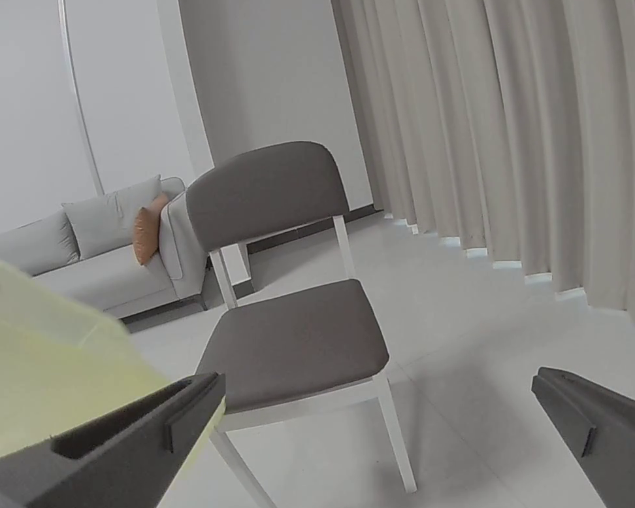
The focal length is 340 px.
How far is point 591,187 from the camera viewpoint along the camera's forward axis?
0.856 metres

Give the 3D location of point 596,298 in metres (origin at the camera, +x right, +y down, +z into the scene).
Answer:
(0.998, 0.193, 0.981)

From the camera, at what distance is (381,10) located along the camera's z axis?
164.8cm

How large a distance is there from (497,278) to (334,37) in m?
2.160

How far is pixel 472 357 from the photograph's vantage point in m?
1.059

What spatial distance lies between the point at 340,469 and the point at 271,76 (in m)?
2.453

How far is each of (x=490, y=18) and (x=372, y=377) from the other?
1.295 metres

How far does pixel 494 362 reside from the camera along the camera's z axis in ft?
3.264

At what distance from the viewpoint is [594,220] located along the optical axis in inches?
35.01

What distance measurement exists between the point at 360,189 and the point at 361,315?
2181mm

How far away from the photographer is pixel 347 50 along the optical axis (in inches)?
90.50

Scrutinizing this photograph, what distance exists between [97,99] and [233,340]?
7.757ft

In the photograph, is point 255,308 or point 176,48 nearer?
point 255,308

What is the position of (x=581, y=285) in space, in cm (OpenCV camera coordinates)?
(102.4, 15.3, 109.0)

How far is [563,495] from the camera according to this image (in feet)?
1.795

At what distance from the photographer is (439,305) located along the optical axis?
4.582 feet

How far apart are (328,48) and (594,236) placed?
230.5cm

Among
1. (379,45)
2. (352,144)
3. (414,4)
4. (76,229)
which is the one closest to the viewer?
(414,4)

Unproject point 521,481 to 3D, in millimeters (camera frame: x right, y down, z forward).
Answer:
(443, 544, 625)

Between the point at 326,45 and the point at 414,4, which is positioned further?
the point at 326,45

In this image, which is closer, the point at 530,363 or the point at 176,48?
the point at 530,363

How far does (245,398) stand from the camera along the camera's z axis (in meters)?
0.567

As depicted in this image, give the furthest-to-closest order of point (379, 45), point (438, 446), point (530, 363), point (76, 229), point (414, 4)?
point (76, 229)
point (379, 45)
point (414, 4)
point (530, 363)
point (438, 446)
